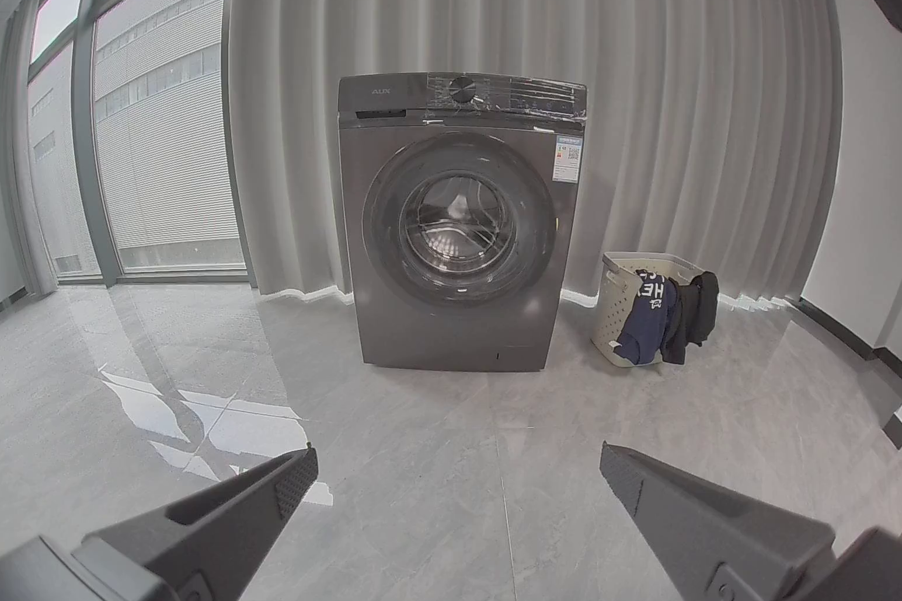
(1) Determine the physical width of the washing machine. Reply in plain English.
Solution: The physical width of the washing machine comes out to 23.2 in.
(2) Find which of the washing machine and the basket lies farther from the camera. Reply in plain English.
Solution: Of the washing machine and the basket, the one farther from the camera is the basket.
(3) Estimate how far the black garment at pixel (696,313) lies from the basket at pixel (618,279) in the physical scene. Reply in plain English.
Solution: The black garment at pixel (696,313) lies at a distance from the basket at pixel (618,279) of about 12.1 in.
